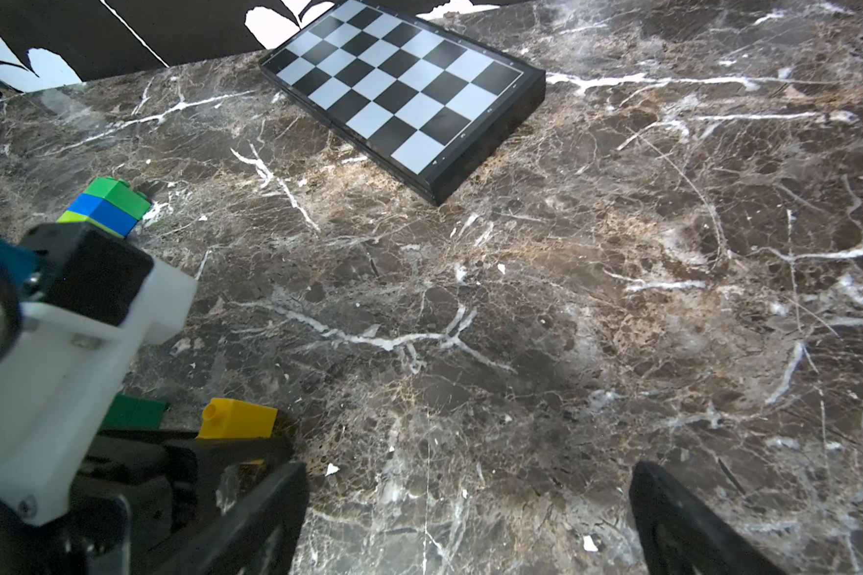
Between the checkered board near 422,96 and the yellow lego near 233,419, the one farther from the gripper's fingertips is the checkered board.
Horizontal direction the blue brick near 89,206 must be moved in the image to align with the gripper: right.
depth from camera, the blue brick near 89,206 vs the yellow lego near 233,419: farther
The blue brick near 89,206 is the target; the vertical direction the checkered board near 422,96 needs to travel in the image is down.
